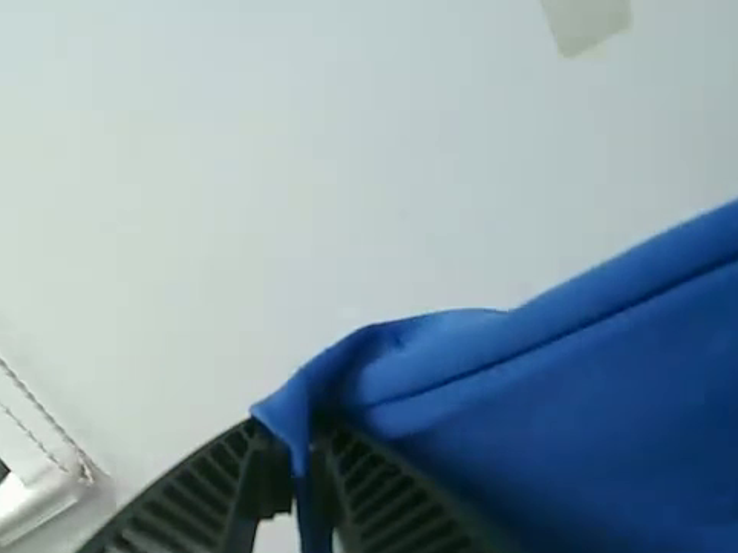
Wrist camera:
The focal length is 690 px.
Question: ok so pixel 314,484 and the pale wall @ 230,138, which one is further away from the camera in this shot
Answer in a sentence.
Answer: Depth comparison of pixel 314,484 and the pale wall @ 230,138: the farther is the pale wall @ 230,138.

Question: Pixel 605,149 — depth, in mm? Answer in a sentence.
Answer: In camera coordinates, pixel 605,149 has a depth of 601 mm.

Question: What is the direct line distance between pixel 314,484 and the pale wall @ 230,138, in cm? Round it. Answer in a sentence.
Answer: Pixel 314,484 and the pale wall @ 230,138 are 50 cm apart.

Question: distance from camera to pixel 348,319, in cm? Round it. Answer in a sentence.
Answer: The distance between the lens and pixel 348,319 is 63 cm.

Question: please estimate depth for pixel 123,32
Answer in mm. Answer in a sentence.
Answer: The estimated depth of pixel 123,32 from the camera is 556 mm.

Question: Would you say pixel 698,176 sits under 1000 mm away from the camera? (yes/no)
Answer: Yes

